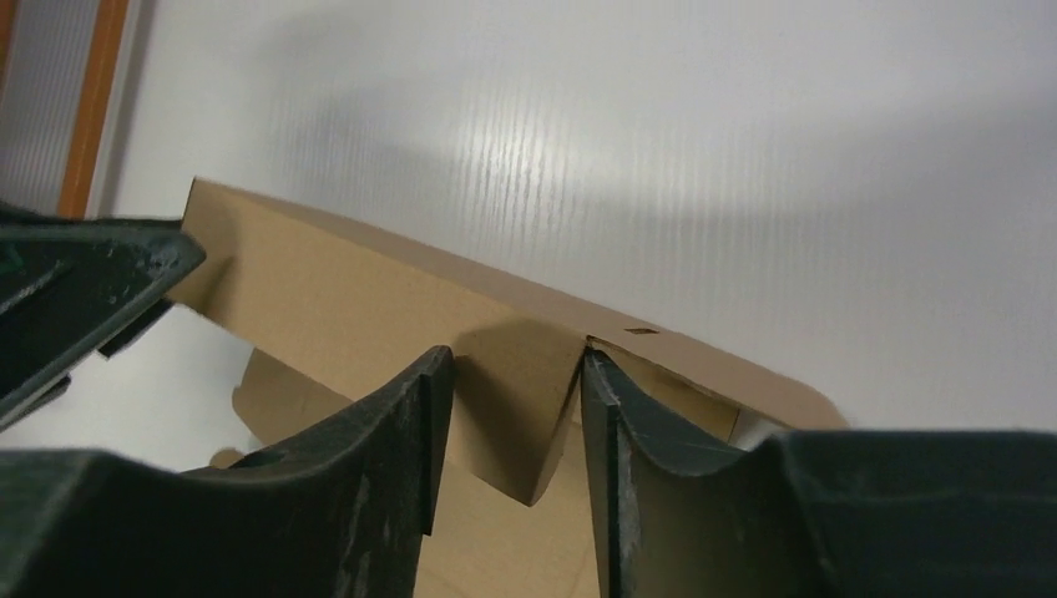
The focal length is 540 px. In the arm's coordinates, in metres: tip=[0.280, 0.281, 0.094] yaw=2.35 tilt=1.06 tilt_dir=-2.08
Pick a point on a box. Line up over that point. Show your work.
Box: at (343, 295)
Spot straight below the gripper: (517, 364)
Offset right in the image ~ -0.057 m
Offset up in the image ~ 0.020 m
Image right, in the arm's axes = (cos(yaw), sin(yaw)) = (cos(2.35), sin(2.35)) = (-0.703, 0.711)
Image up, in the arm's axes = (-sin(yaw), cos(yaw)) = (-0.711, -0.703)
Move = offset right * image right + offset up * image up = -0.057 * (-0.703, 0.711) + 0.020 * (-0.711, -0.703) = (0.026, -0.055) m
New position = tip + move = (0.280, 0.281) + (0.026, -0.055) = (0.306, 0.226) m
Length of the move = sqrt(0.026**2 + (-0.055)**2) = 0.061 m
Lined up before the move (within 0.02 m)? 0.061 >= 0.02, so no
